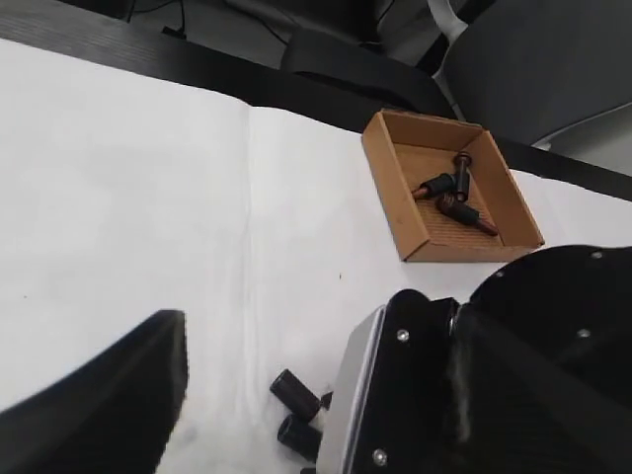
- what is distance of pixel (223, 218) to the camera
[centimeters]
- 38.9 centimeters
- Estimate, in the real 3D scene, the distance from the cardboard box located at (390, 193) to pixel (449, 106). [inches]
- 33.8 inches
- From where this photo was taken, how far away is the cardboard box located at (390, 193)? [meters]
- 0.460 meters
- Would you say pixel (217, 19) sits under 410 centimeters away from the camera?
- Yep
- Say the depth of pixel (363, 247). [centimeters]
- 43.5 centimeters
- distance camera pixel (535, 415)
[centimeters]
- 8.3 centimeters
